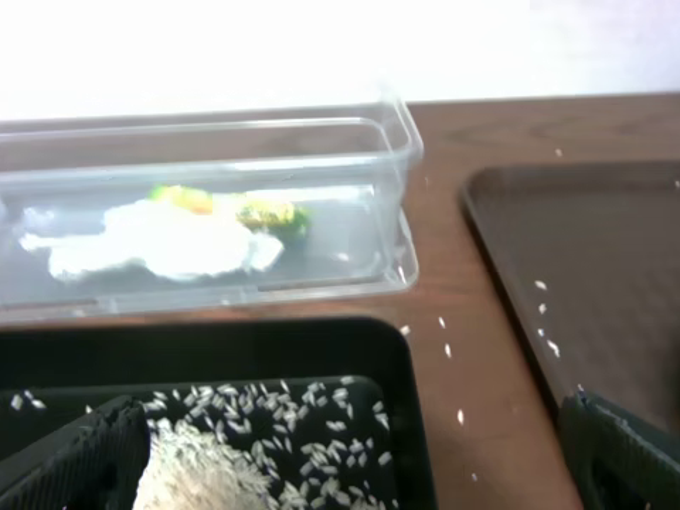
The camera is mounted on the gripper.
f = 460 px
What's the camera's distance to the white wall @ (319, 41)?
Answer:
Roughly 51.5cm.
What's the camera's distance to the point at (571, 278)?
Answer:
Roughly 31.5cm.
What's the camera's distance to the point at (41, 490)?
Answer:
Roughly 6.9cm.
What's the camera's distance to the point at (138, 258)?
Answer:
Roughly 29.1cm.
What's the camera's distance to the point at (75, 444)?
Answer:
Roughly 7.6cm.
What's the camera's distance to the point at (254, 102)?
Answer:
Roughly 55.0cm.
